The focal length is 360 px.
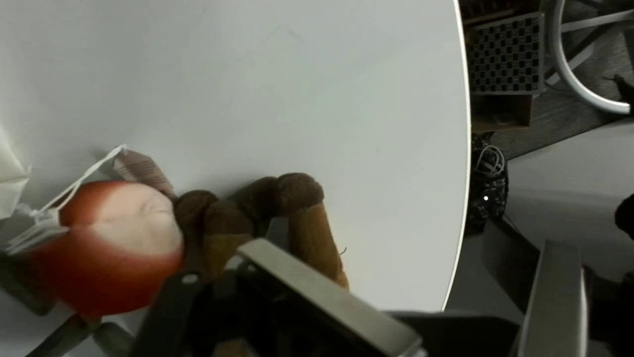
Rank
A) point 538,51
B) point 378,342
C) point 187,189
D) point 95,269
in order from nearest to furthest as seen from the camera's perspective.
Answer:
point 378,342 → point 95,269 → point 187,189 → point 538,51

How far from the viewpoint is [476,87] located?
1.316 m

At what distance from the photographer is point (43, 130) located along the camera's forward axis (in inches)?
9.74

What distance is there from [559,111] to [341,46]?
1.385 metres

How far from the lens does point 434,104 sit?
218mm

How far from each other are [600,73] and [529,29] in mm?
389

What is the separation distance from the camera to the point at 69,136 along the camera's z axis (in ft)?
0.814

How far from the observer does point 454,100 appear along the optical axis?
0.214 m

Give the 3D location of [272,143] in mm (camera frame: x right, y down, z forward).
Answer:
(-30, -24, 237)

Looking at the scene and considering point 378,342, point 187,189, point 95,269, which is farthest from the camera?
point 187,189

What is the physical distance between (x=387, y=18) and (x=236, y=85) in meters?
0.097

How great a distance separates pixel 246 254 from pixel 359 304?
0.145ft

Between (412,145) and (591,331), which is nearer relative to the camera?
(591,331)

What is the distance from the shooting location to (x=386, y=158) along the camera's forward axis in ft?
0.771

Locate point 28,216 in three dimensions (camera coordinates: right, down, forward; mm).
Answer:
(-220, 28, 276)

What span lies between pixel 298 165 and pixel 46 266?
15.2 centimetres

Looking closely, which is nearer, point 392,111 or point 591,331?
point 591,331

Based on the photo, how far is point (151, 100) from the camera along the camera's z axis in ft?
0.772

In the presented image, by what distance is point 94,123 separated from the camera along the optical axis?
0.244 metres

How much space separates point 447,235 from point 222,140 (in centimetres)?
16.6

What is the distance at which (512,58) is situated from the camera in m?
1.156

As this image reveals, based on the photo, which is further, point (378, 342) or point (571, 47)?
point (571, 47)

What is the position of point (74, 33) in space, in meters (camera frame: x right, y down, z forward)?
(-0.150, -0.090, 0.224)
